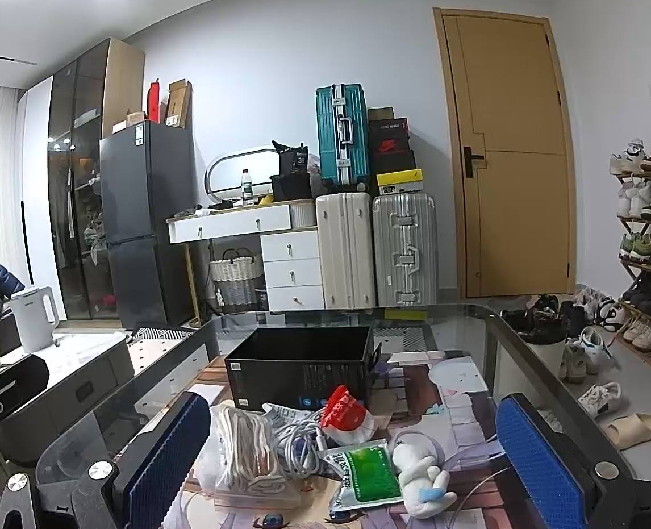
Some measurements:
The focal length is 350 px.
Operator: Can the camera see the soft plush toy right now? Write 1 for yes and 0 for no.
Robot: 1
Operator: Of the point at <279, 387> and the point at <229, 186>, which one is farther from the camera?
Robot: The point at <229, 186> lies farther out.
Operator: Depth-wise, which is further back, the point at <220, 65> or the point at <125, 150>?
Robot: The point at <220, 65> is the more distant one.
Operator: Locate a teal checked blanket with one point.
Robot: There isn't a teal checked blanket in this view.
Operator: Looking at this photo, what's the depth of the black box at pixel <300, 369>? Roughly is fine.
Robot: The depth is 0.4 m.
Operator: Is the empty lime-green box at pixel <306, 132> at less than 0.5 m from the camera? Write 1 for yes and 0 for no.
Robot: This photo doesn't show any empty lime-green box.
